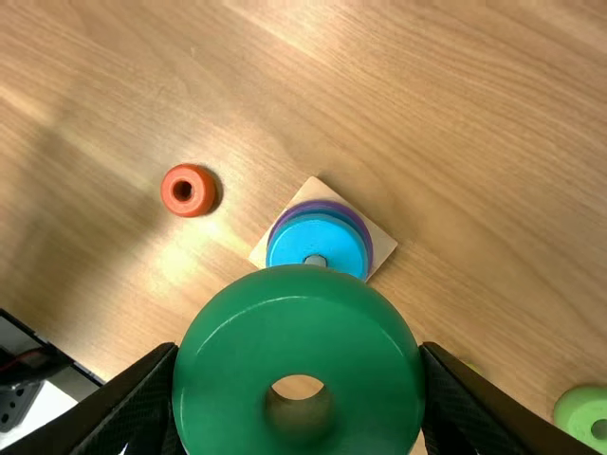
<question>For this image, determine the depth of the point at (481, 296). Report lengths in centimetres. Leave out the unit.</question>
<answer>29.2</answer>
<question>Work out which of the point at (87, 291) and the point at (418, 403) is closer to the camera.</question>
<answer>point at (418, 403)</answer>
<question>How much farther into the scene does the point at (31, 91) lie than the point at (266, 279)? Report lengths in centimetres. Leave out the unit.</question>
<answer>23.9</answer>
<question>What's the z-distance of the point at (441, 220) from the camera? Report lengths in centimetres. Leave out the unit.</question>
<answer>29.0</answer>
